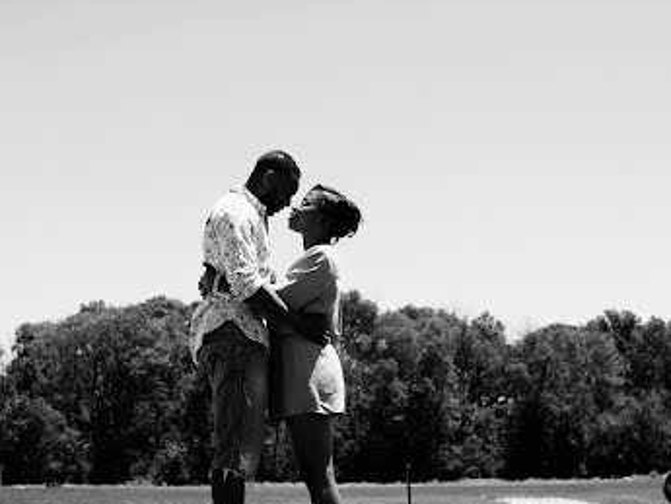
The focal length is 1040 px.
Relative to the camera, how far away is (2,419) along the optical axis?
77.5 m

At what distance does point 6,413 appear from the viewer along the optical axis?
7750 cm

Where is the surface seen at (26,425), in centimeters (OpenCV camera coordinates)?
(-2268, 1257, 7681)

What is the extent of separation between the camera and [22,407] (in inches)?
3029

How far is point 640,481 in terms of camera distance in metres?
57.9

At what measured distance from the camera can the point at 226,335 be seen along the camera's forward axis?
6498 mm

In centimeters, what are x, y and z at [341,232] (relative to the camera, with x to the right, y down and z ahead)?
(3, -14, 705)

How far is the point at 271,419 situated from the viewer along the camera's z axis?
670 cm

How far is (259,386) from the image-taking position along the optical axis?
21.5ft

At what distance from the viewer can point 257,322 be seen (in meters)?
6.55

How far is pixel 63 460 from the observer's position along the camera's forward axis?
78.7 m

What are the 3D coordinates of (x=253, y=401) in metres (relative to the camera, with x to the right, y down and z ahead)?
(-0.51, 0.91, 6.52)
